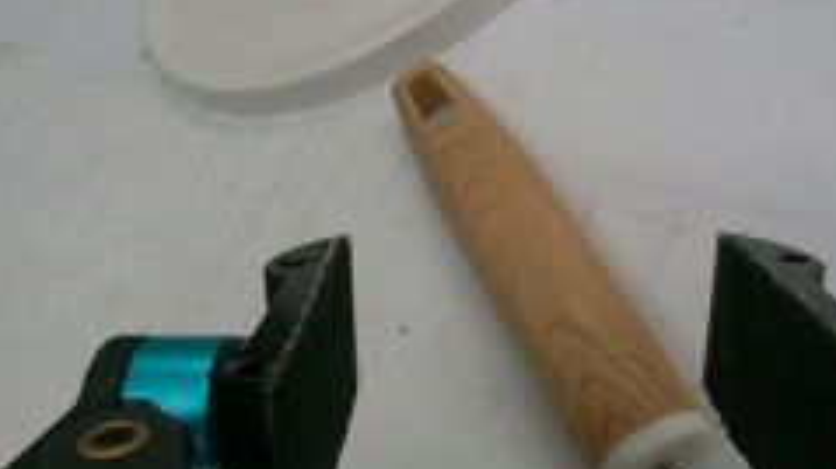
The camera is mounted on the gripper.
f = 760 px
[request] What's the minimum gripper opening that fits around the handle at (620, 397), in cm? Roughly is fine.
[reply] The handle at (620, 397): about 2 cm.
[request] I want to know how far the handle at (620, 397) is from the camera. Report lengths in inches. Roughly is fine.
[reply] Maybe 5 in.
